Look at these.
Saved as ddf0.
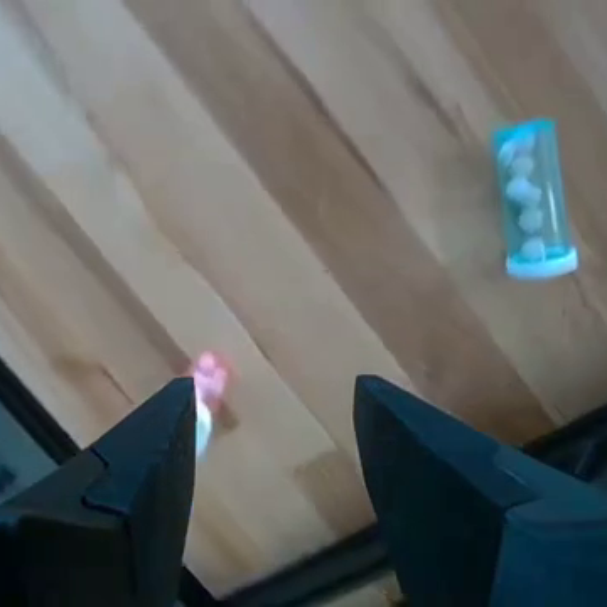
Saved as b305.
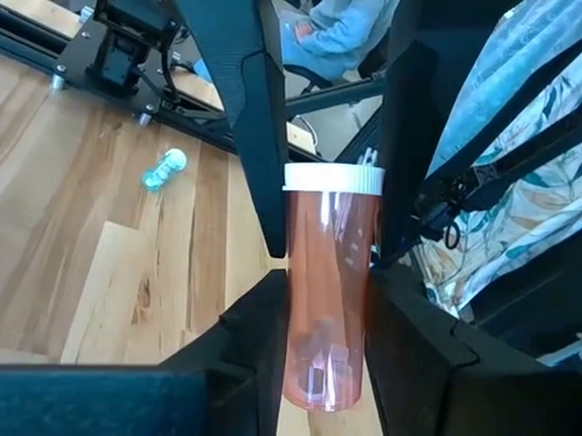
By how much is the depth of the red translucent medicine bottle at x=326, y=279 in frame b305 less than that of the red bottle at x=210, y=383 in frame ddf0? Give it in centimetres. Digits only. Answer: 20.3
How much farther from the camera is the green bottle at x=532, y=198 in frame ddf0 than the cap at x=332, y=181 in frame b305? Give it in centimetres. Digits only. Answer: 13.8
